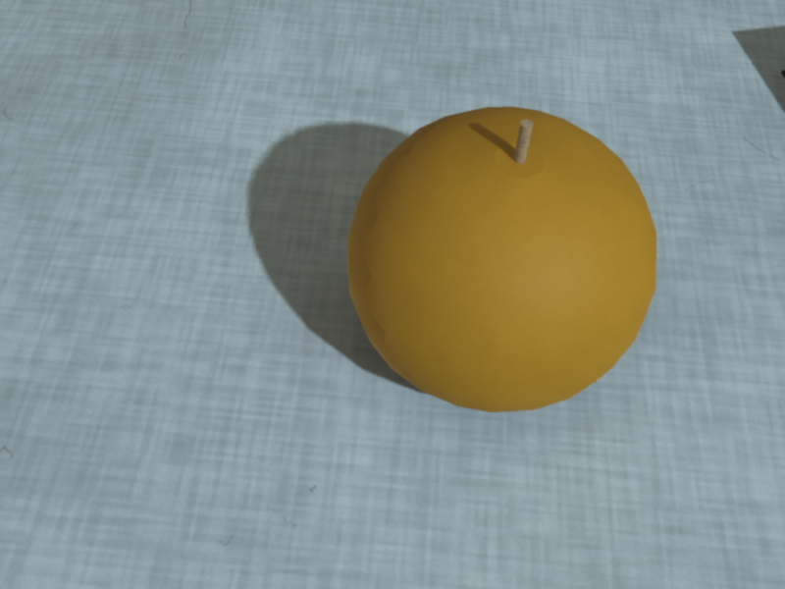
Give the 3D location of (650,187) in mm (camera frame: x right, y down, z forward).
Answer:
(79, -33, 282)

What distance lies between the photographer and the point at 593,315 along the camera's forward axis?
19.0 cm

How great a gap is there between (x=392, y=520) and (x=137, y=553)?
58 millimetres

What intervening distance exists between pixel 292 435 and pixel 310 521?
0.91 inches

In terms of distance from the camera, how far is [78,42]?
1.028 ft

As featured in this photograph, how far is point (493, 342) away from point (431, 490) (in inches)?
1.96

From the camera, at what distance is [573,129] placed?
206 mm

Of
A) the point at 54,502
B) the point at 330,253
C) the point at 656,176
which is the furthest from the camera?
the point at 656,176

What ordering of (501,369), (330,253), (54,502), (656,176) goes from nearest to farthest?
(501,369) → (54,502) → (330,253) → (656,176)

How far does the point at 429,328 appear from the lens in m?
0.19

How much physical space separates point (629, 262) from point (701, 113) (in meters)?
0.13

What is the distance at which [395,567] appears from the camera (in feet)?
0.69

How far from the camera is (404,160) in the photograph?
0.664ft

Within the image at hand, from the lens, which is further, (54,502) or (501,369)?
(54,502)

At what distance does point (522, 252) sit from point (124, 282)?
4.80 inches

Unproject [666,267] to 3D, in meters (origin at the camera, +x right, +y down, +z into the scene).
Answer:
(0.079, -0.008, 0.264)

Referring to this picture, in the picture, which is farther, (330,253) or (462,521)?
(330,253)

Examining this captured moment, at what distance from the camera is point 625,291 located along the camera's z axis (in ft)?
0.64

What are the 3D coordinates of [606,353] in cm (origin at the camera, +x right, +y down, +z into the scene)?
(4.6, 1.3, 19.9)

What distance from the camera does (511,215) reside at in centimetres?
18.6

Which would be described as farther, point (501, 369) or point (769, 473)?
point (769, 473)

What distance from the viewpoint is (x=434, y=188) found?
0.19m

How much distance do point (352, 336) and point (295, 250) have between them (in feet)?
0.11
